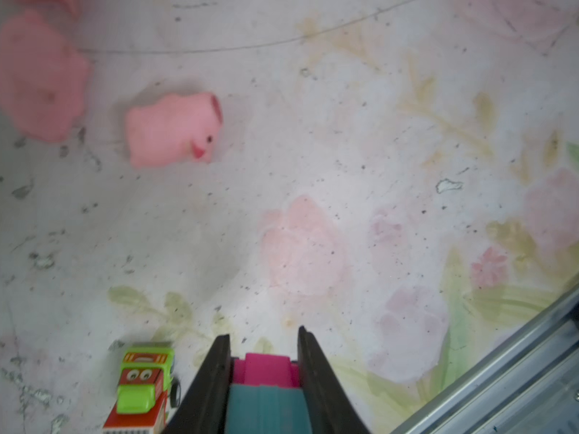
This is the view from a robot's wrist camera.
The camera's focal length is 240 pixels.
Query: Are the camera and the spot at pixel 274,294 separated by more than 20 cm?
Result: no
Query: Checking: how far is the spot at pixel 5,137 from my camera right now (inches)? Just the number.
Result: 4.3
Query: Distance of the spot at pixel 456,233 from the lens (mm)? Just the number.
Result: 181
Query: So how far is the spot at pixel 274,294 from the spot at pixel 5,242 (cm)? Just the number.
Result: 15.7
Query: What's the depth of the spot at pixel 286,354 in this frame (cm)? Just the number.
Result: 17.4
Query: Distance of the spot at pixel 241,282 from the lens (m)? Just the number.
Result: 0.155
